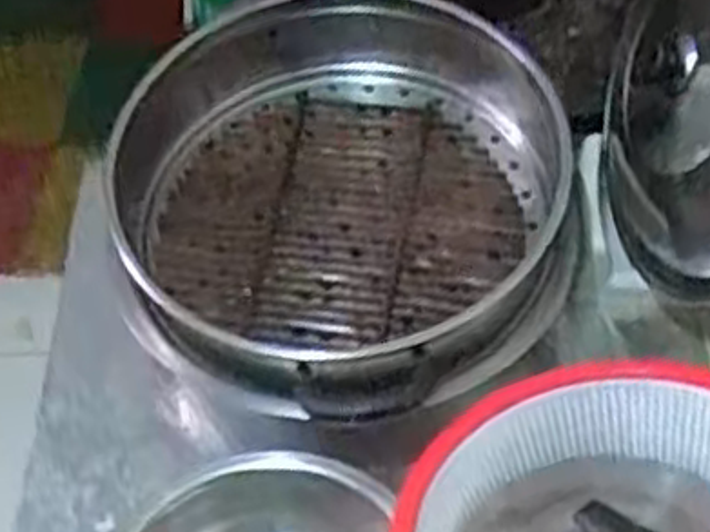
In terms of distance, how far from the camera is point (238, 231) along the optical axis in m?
0.978

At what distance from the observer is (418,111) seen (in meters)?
1.008

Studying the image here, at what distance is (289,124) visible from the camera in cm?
100.7

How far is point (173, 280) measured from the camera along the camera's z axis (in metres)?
0.957

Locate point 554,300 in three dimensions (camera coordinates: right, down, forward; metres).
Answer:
(0.139, 0.024, 0.851)

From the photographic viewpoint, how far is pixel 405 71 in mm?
1009

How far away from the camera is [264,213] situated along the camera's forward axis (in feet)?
3.225

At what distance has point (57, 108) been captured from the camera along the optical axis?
160.5 cm

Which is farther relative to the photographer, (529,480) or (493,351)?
(493,351)

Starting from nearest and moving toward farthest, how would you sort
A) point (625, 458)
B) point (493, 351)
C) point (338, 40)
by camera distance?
point (625, 458) → point (493, 351) → point (338, 40)

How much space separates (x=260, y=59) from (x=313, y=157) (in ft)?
0.295

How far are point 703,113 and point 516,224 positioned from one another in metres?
0.162

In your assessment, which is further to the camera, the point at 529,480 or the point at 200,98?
the point at 200,98

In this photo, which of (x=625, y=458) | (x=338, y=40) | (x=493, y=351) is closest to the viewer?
(x=625, y=458)

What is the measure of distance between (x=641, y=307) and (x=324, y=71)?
0.319 meters

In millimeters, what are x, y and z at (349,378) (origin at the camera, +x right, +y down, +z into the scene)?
(-4, 75, 810)

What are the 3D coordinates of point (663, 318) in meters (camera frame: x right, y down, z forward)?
(0.245, 0.042, 0.969)

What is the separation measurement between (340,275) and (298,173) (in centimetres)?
11.4

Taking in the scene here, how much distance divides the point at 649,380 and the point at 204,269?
370 millimetres

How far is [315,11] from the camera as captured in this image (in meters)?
0.967

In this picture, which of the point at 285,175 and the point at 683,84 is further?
the point at 285,175

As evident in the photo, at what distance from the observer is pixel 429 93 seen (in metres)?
1.011

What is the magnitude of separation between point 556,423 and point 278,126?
0.371 meters
